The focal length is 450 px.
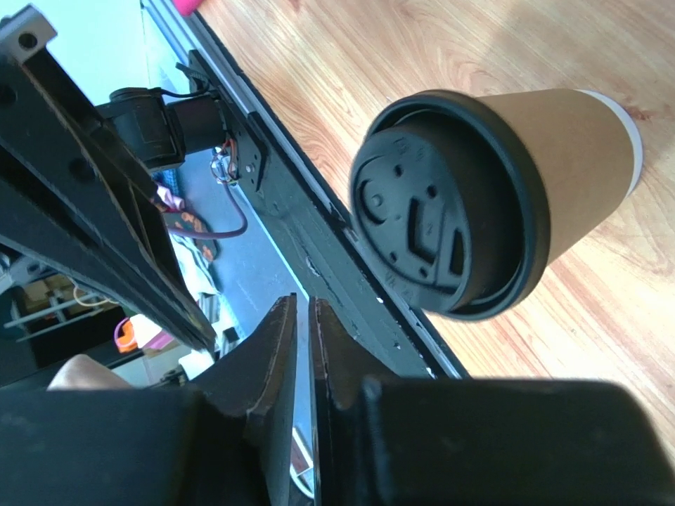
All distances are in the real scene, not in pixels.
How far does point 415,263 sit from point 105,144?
0.137 metres

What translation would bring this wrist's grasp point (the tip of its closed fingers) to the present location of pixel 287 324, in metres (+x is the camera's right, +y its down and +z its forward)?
(0.000, 0.001, -0.037)

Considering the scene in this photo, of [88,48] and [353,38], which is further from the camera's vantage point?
[88,48]

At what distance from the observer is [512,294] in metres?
0.154

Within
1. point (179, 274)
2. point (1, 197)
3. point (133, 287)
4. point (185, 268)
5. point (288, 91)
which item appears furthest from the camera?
point (185, 268)

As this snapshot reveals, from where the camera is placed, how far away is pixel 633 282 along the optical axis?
21.9 cm

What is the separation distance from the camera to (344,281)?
1.483ft

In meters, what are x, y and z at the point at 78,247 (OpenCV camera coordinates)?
(-0.094, -0.002, 0.157)

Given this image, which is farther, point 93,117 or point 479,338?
point 479,338

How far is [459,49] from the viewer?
0.824ft

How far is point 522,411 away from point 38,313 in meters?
5.488

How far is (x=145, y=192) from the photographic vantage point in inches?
8.23

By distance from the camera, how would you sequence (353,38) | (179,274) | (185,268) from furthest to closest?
(185,268) → (353,38) → (179,274)

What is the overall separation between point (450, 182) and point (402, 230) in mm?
36

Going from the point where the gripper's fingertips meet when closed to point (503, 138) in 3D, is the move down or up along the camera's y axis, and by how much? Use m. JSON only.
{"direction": "up", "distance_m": 0.052}

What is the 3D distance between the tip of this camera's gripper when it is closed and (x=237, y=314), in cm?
73.2

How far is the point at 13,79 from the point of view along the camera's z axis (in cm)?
13.3

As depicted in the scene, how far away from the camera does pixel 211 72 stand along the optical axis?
0.542 metres

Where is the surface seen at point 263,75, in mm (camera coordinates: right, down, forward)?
(-75, -177, 446)

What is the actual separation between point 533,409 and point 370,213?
0.526 ft

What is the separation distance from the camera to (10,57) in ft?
0.432

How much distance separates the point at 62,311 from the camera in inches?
185.22

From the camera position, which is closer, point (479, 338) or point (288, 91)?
point (479, 338)

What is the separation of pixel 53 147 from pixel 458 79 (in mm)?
208

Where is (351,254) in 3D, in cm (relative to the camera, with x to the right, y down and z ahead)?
(1.3, 0.2, 42.8)

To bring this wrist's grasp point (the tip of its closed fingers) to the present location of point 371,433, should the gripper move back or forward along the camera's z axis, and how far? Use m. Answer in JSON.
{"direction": "back", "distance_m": 0.113}
